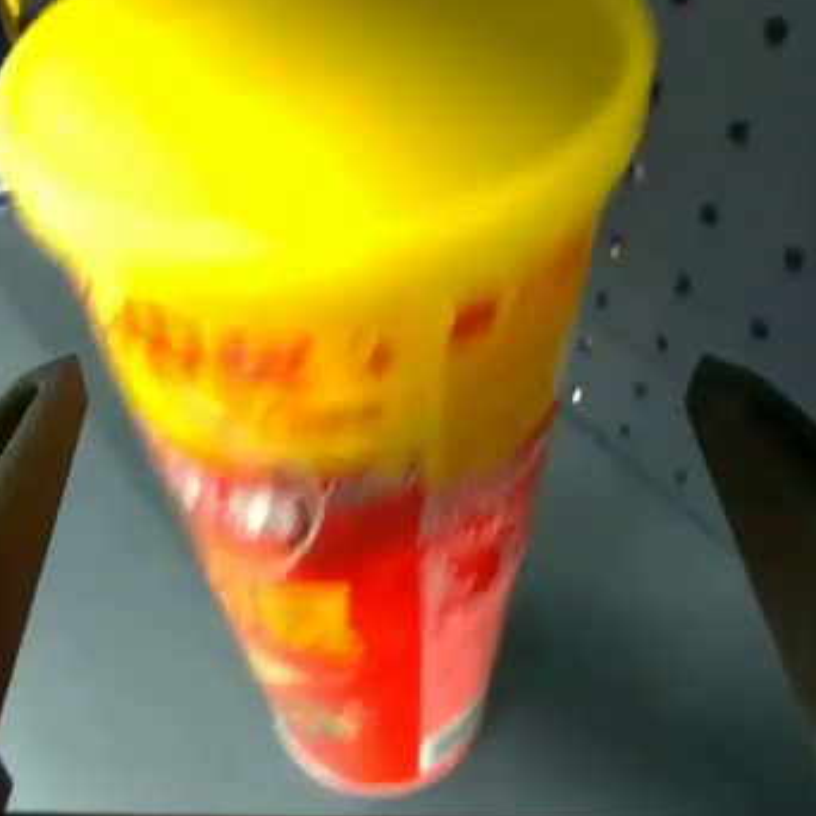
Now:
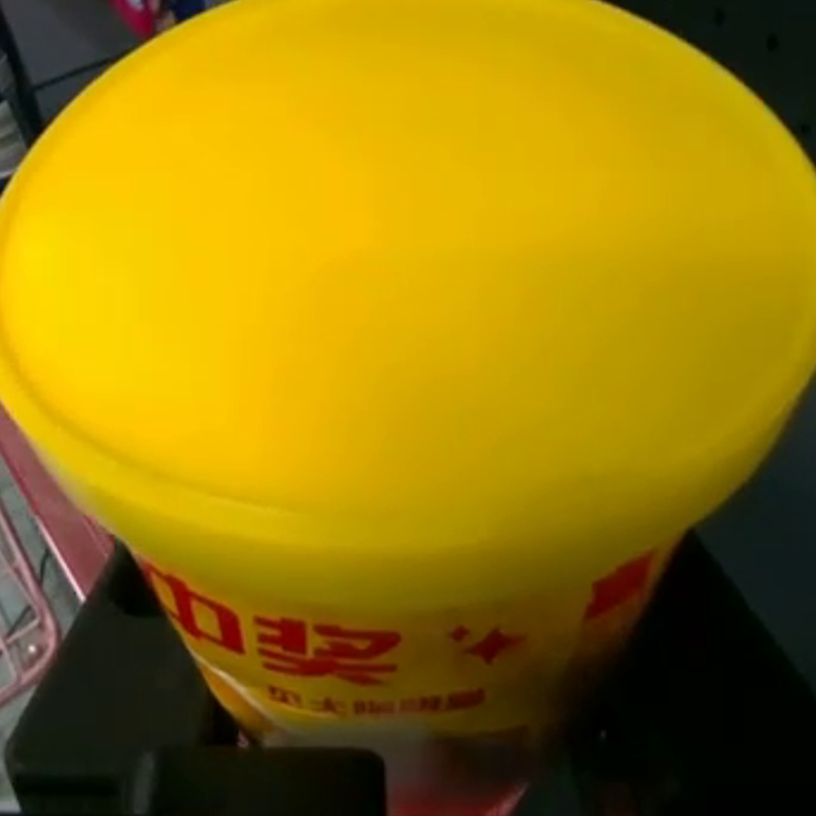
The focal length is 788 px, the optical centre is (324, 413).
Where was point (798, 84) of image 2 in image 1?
hidden
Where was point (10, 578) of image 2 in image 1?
out of view
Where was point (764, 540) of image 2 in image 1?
hidden
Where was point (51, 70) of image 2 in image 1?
out of view
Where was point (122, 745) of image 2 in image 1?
on the gripper
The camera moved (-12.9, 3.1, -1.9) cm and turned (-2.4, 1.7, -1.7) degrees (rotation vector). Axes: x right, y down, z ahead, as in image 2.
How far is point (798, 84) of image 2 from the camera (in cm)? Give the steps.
Same point in image 1: hidden, so can't triangulate
Depth ≈ 29.2 cm
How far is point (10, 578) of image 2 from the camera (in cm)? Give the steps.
Same point in image 1: out of view, so can't triangulate
Depth ≈ 120.4 cm
